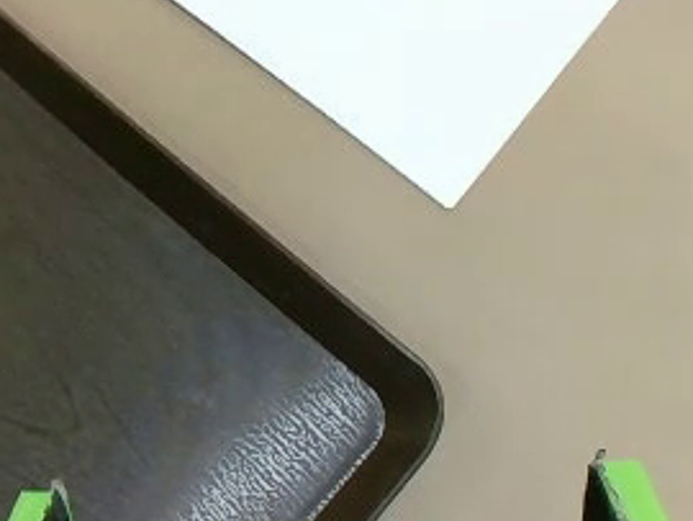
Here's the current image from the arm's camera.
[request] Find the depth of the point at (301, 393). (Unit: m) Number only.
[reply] 0.440
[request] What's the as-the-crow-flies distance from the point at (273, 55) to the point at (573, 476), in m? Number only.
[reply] 0.274
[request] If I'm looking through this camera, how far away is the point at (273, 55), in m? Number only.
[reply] 0.500
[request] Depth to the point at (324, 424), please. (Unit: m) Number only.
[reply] 0.437
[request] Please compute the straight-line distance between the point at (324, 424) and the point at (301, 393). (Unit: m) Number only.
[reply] 0.018
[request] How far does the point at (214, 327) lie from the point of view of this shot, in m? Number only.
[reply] 0.445
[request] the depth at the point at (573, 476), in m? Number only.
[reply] 0.446
